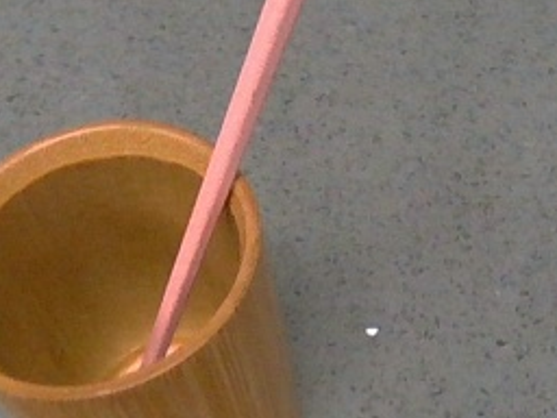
(1) Which is nearest the camera out of the surface at (327, 386) and the surface at (20, 112)? Use a full sentence.
Solution: When the surface at (327, 386) and the surface at (20, 112) are compared by distance to the camera, the closer is the surface at (327, 386).
(2) Give the depth of the holder at (125, 336) relative to the camera. Answer in mm. Use a full sentence.
Solution: Seen from the camera, the holder at (125, 336) lies at a depth of 279 mm.
(3) From where this photo was taken, how far away is the surface at (66, 390) (mm)? Use a full sentence.
Solution: The estimated depth of the surface at (66, 390) from the camera is 185 mm.
(4) how far apart the holder at (125, 336) and the surface at (490, 22)
Answer in mm. Use a full sentence.
Solution: The direct distance between the holder at (125, 336) and the surface at (490, 22) works out to 251 mm.
(5) Between the surface at (490, 22) and the surface at (262, 403), which is further from where the shot was taken? Use a full sentence.
Solution: Of the surface at (262, 403) and the surface at (490, 22), the one sitting further away is the surface at (490, 22).
(6) Distance, the surface at (262, 403) to the surface at (105, 25) (mm)? Reply in plain English.
Solution: Straight-line distance, the surface at (262, 403) to the surface at (105, 25): 281 mm.
(7) Pick the nearer of the surface at (105, 25) and the surface at (44, 264). Use a full sentence.
Solution: From the camera's viewpoint, the closer of the surface at (105, 25) and the surface at (44, 264) is the surface at (44, 264).
